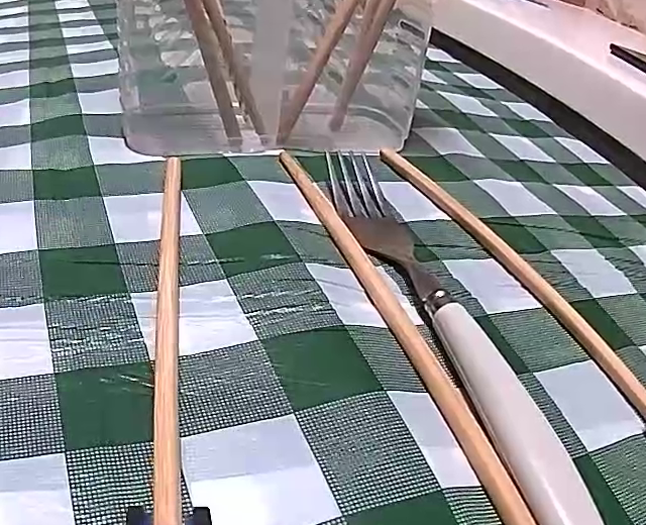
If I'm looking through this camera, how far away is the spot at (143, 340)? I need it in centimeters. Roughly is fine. Close to 17 cm.
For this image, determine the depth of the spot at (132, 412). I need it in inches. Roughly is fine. About 6 in.
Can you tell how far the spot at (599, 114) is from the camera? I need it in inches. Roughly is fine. About 15 in.
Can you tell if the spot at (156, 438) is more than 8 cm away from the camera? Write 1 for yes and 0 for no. 1
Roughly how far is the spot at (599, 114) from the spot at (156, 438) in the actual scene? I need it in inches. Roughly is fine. Close to 14 in.
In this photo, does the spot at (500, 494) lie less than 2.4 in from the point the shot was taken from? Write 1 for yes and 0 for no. 0
